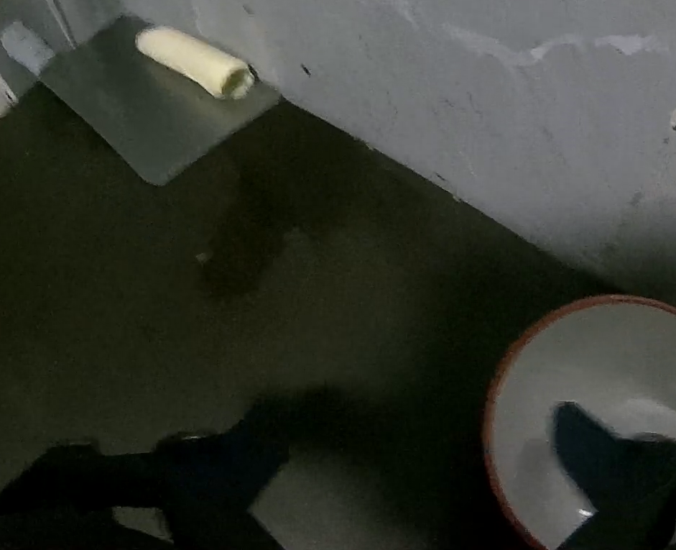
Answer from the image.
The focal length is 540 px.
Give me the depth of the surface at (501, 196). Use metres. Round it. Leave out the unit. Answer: 0.21
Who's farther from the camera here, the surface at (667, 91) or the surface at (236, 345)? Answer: surface at (236, 345)
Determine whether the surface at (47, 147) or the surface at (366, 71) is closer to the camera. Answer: surface at (366, 71)
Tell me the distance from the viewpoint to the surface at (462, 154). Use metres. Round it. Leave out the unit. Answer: 0.21
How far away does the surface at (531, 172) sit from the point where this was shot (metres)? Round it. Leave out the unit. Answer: 0.19
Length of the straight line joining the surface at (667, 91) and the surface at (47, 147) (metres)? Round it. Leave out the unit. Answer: 0.33
